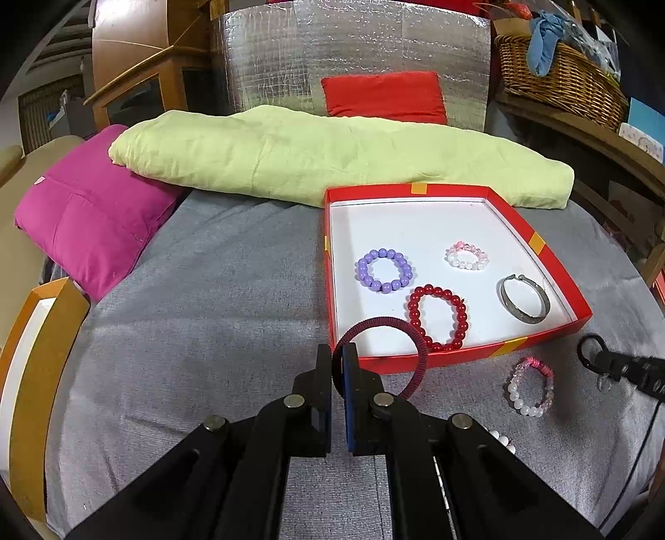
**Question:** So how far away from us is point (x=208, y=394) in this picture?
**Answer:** Somewhere near 0.169 metres.

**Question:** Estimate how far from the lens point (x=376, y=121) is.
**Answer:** I'd estimate 0.518 metres.

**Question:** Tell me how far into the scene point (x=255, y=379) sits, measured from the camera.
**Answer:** Around 0.180 metres.

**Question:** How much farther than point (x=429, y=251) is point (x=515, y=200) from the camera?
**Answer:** Looks like 0.079 metres.

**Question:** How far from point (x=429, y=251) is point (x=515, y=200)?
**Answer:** Best guess: 0.254 metres.

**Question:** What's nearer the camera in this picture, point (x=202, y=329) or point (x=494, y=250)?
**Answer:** I'd say point (x=202, y=329).

